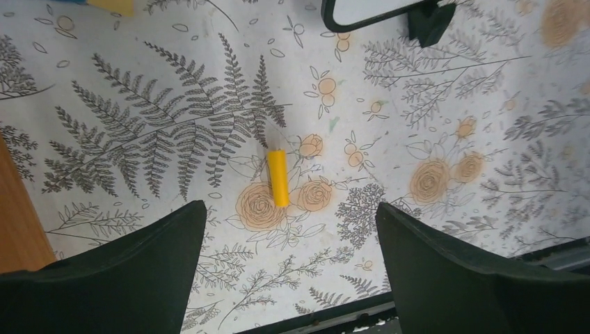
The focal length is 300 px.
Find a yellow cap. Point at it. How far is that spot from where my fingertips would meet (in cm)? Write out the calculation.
Where the fingertips would meet: at (292, 208), depth ≈ 14.9 cm
Yellow cap: at (277, 156), depth ≈ 20.3 cm
Forward = object depth - fingertip depth = 20.3 - 14.9 = 5.4 cm
Right of the fingertips ≈ -1.1 cm
Down from the fingertips ≈ -2.8 cm
Distance = sqrt(forward^2 + right^2 + down^2) = sqrt(5.4^2 + (-1.1)^2 + (-2.8)^2) = 6.2 cm
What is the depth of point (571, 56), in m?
0.260
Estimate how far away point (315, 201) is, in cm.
23.5
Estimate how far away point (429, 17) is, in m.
0.185
